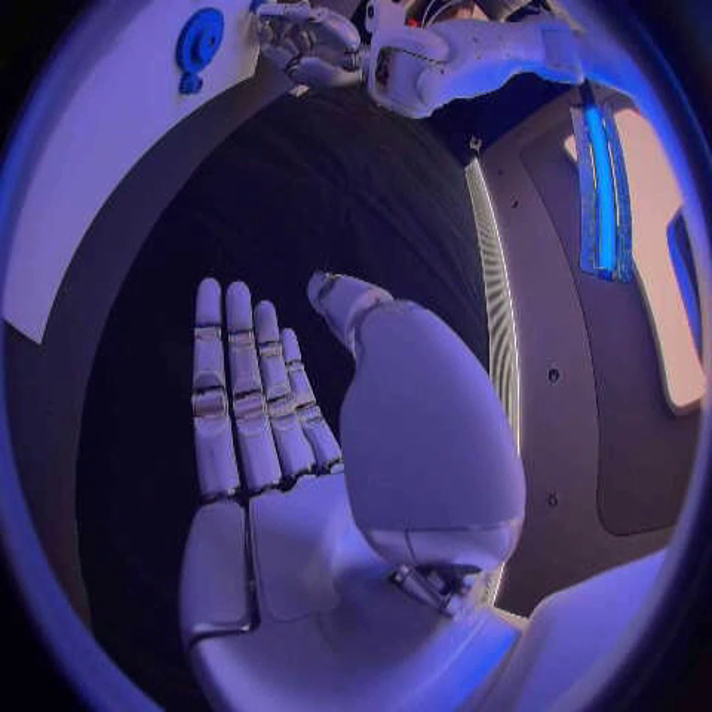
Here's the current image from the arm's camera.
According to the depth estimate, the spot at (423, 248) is 102.7 cm from the camera.
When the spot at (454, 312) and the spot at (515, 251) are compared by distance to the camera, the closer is the spot at (454, 312).
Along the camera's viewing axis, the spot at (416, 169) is 118.2 cm out.
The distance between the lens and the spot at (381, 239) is 88.1 cm.
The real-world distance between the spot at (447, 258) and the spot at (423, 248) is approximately 23.0 cm.
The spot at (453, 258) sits 117.3 cm from the camera.
